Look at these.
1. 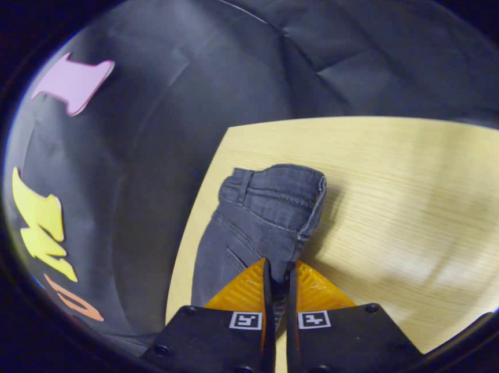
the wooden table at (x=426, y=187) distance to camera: 8.1 centimetres
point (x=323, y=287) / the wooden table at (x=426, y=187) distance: 10.1 centimetres
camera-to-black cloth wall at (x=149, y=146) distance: 38.7 centimetres
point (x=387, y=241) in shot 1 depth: 9.7 centimetres
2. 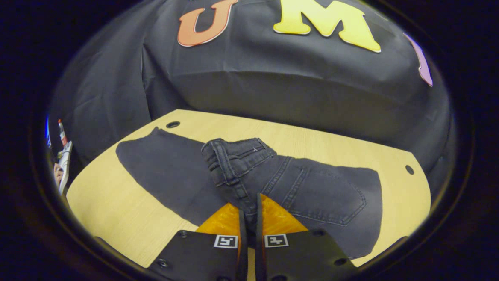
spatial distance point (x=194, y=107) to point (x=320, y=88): 52.2 centimetres
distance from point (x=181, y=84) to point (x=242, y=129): 39.4 centimetres
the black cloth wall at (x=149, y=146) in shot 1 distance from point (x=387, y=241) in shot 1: 46.8 centimetres
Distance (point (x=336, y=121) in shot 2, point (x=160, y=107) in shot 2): 83.7 centimetres
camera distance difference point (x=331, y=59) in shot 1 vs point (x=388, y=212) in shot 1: 36.4 centimetres
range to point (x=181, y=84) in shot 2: 52.2 centimetres
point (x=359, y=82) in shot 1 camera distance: 50.0 centimetres
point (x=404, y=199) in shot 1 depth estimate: 9.5 centimetres
